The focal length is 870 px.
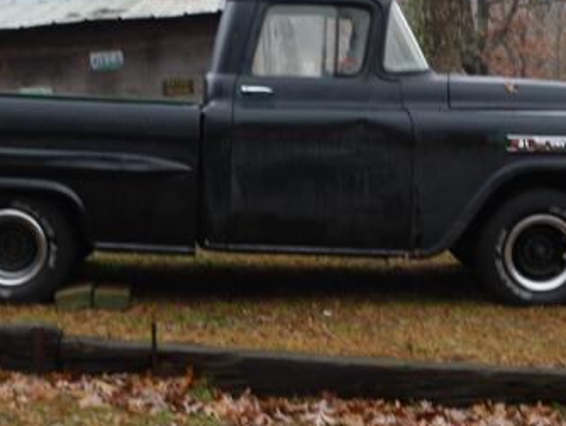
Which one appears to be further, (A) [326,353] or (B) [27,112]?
(B) [27,112]

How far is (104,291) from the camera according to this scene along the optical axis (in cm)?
587

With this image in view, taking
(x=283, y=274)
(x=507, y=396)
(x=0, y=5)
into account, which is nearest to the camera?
(x=507, y=396)

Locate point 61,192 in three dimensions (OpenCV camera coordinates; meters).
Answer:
(-1.45, -0.13, 5.68)

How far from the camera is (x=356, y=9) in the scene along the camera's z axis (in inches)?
224

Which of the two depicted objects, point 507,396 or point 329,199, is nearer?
point 507,396

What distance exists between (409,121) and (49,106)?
236 cm

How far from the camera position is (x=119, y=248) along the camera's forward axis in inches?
228

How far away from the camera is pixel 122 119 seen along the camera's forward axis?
563cm

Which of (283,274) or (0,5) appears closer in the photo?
(283,274)

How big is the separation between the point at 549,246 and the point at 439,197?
2.81ft

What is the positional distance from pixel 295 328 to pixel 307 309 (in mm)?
434

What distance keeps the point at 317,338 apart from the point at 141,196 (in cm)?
148

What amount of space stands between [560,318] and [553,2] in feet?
24.1

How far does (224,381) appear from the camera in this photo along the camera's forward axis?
4698mm

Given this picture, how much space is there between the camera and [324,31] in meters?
5.74

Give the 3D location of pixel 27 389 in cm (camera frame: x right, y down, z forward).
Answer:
(-136, 94, 473)

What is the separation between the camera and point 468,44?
944 cm

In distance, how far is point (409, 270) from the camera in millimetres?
6854

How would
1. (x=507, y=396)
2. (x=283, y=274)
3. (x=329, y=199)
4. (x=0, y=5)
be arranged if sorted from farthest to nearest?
(x=0, y=5)
(x=283, y=274)
(x=329, y=199)
(x=507, y=396)

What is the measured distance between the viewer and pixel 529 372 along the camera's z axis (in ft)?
14.5

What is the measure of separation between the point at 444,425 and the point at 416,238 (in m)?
1.63

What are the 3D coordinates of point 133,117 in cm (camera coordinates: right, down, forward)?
(-98, -62, 563)
